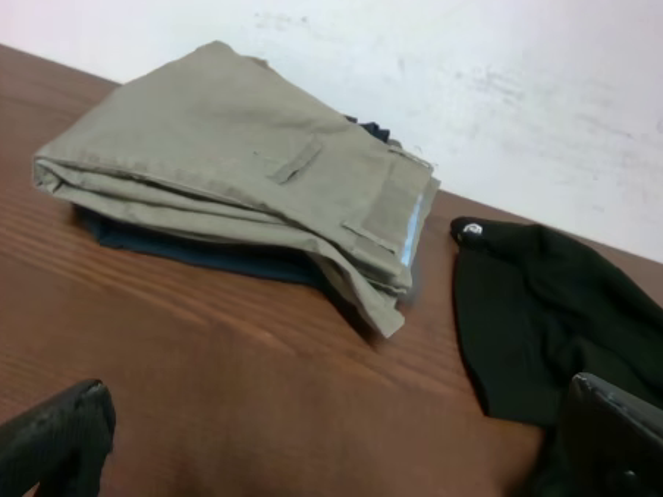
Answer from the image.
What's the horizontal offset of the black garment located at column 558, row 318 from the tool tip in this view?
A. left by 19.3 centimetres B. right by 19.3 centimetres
B

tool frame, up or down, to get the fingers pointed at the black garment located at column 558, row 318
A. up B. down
B

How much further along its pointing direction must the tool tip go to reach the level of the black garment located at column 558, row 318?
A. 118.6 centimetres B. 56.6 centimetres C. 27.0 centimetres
C

